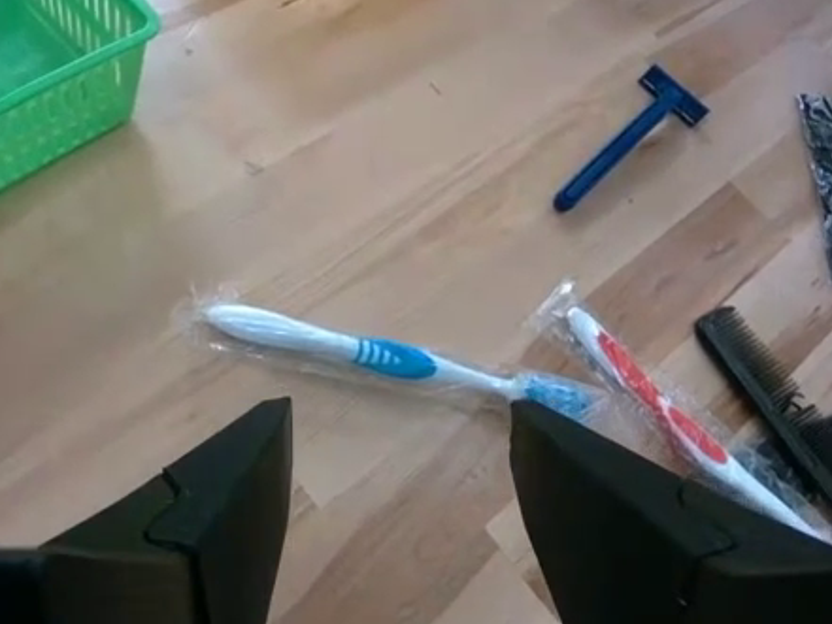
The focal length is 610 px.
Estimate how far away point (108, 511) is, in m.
0.066
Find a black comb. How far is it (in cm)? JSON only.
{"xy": [815, 440], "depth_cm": 27.0}
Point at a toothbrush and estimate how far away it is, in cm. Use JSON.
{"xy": [391, 359], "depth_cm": 24.3}
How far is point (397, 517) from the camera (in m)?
0.234
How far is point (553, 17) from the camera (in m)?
0.344
